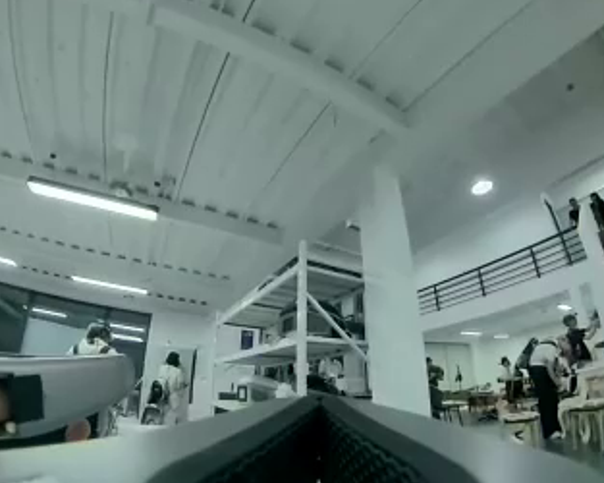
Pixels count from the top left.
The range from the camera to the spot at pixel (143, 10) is 1.163 meters.
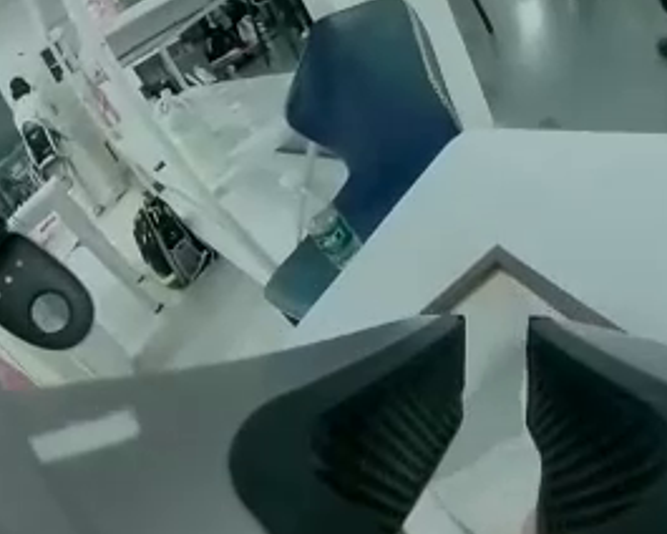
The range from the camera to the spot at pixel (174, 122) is 0.868 meters.
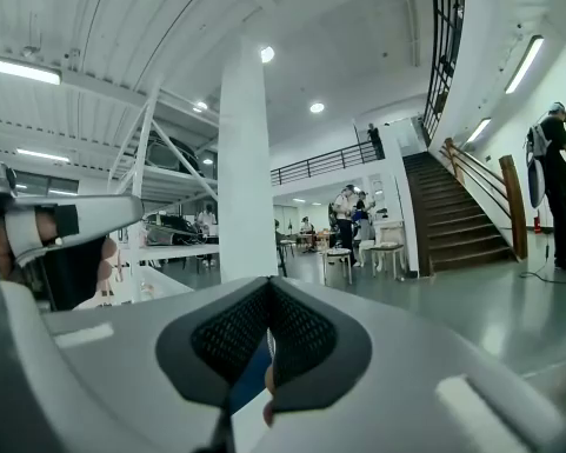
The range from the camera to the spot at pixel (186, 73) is 1.409 meters.
